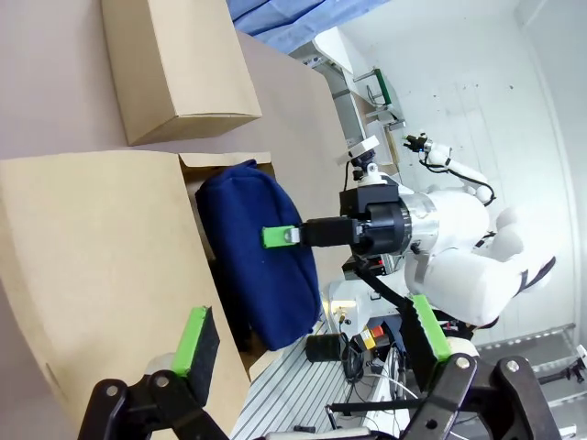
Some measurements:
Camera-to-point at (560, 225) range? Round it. I'd say 253 cm.
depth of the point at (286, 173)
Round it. 69 cm.
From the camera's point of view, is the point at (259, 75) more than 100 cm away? No
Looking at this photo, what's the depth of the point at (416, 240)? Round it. Roughly 42 cm.
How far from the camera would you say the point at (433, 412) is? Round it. Roughly 7 cm.
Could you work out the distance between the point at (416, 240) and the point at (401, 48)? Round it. Somewhere around 314 cm.
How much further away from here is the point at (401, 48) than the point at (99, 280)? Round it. Roughly 268 cm farther from the camera.
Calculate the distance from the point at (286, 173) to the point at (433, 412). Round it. Somewhere around 64 cm.
